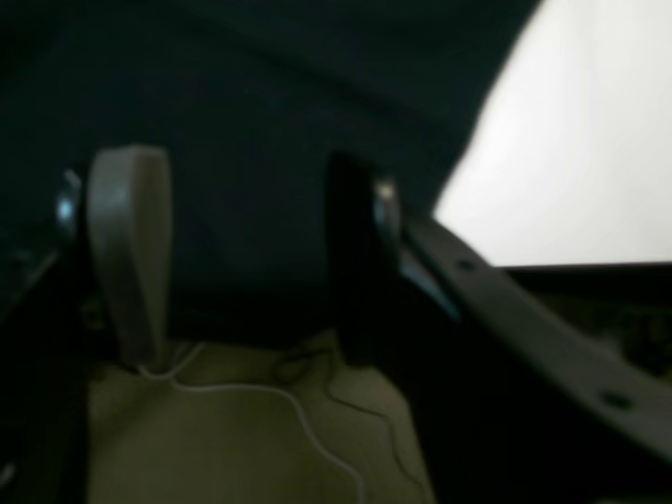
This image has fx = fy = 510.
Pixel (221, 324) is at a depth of 16.1 cm.
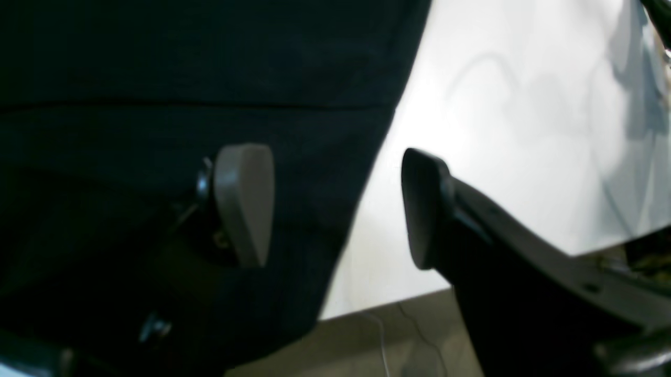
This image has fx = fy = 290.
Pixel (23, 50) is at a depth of 12.7 cm.
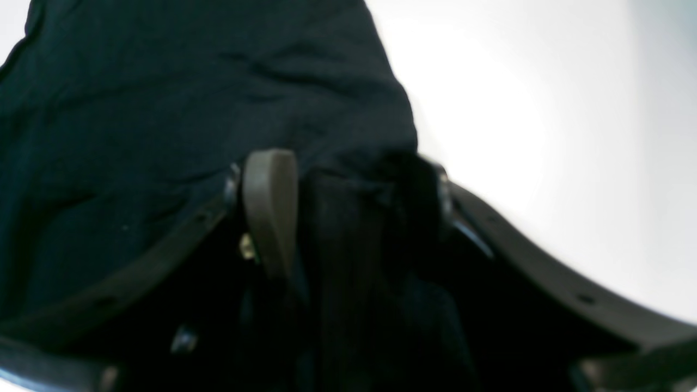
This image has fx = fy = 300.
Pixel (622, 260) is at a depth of 10.3 cm.
